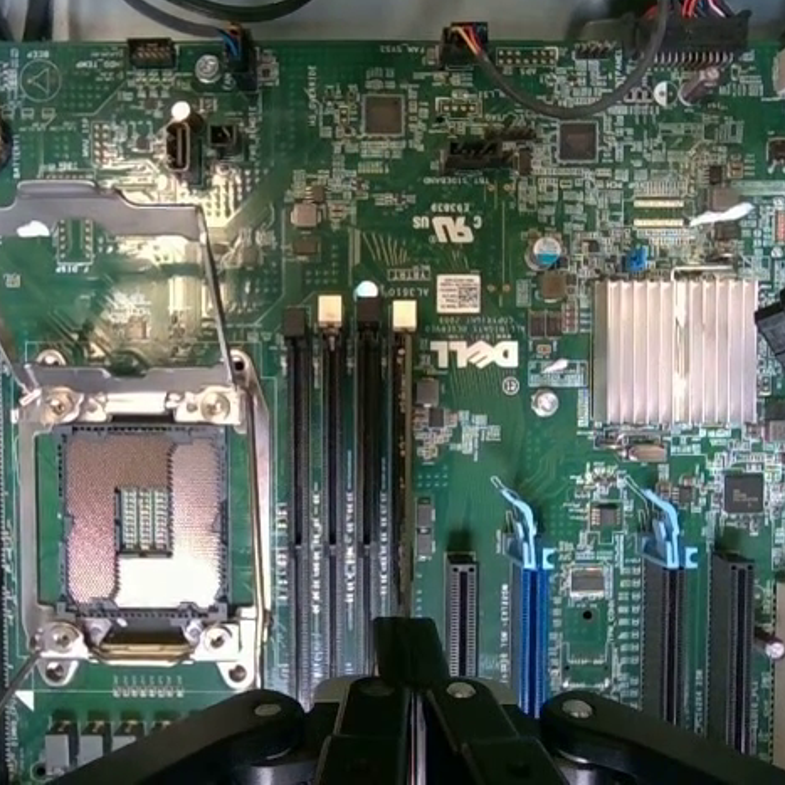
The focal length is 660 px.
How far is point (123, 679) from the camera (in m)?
0.20
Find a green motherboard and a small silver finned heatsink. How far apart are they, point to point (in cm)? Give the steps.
Green motherboard: pixel (486, 306), depth ≈ 20.1 cm
Small silver finned heatsink: pixel (674, 340), depth ≈ 19.1 cm
Gap across the image ≈ 5.4 cm
Depth gap = 20.1 - 19.1 = 1.0 cm
Straight-line distance = sqrt(gap across the image^2 + depth gap^2) = sqrt(5.4^2 + 1.0^2) = 5.5 cm
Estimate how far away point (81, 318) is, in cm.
20.2
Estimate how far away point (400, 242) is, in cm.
20.0
